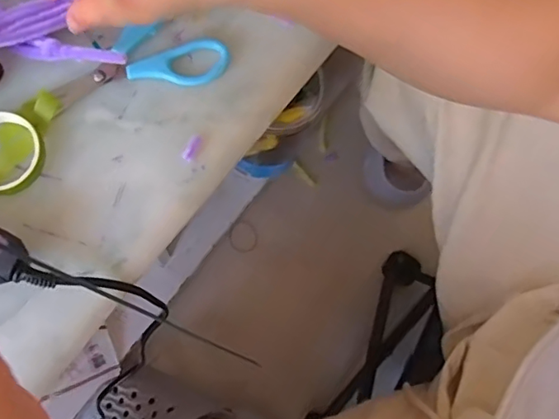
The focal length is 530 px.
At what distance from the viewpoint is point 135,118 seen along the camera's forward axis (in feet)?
1.071

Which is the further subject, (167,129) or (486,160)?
(486,160)

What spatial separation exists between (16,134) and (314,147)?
0.554 metres

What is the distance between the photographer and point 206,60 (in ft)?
1.104

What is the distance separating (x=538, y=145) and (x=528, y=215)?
60mm

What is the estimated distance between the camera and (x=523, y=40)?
0.925 ft

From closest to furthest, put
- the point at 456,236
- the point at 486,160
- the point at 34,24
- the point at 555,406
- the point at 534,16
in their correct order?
the point at 534,16, the point at 34,24, the point at 555,406, the point at 486,160, the point at 456,236

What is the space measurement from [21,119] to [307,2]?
0.182 metres

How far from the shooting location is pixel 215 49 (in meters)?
0.338

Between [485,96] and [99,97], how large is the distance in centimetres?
22.8

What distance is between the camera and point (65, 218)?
0.309 meters

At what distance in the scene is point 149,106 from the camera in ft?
1.078

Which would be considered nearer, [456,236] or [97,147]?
[97,147]

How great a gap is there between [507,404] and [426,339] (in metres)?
0.189

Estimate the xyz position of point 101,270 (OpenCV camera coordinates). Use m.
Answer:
(-0.104, 0.036, 0.301)

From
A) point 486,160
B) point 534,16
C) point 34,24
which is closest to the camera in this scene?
point 534,16

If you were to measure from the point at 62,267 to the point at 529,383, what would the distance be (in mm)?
333

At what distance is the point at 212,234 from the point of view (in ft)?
2.164

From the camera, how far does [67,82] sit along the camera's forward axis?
12.82 inches

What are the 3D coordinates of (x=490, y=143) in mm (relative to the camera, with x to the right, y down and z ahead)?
(159, -51, 432)

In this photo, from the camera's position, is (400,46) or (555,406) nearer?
(400,46)

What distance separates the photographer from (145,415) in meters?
0.625

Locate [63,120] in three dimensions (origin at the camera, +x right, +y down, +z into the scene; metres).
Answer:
(-0.136, -0.057, 0.321)
